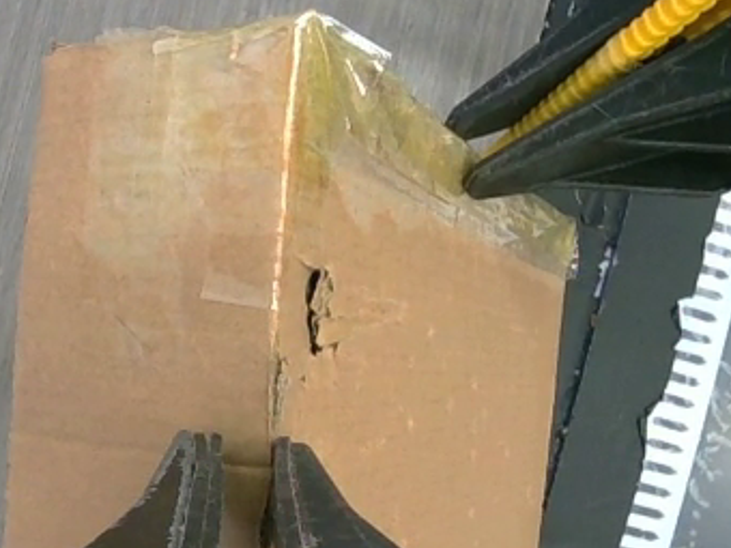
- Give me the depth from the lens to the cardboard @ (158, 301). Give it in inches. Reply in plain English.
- Approximately 6.1 in.
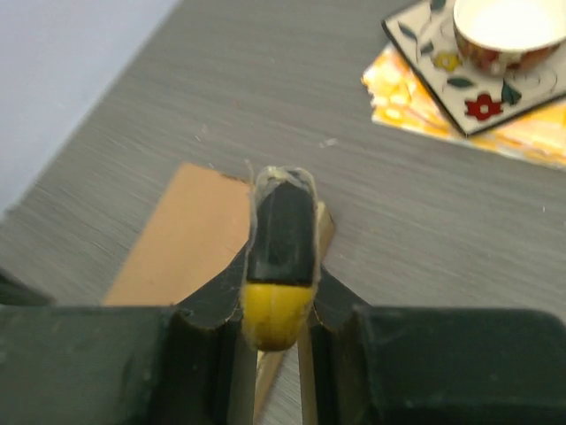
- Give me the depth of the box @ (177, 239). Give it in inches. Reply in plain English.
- Approximately 14.2 in.
